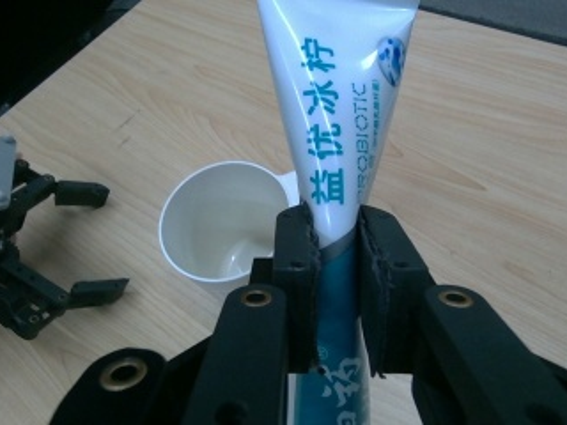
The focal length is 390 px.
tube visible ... Yes.
